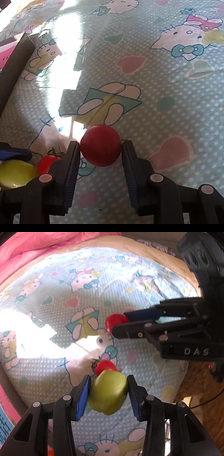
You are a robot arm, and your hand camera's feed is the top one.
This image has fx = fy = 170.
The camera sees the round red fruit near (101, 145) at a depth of 11 cm.
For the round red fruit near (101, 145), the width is 3 cm.
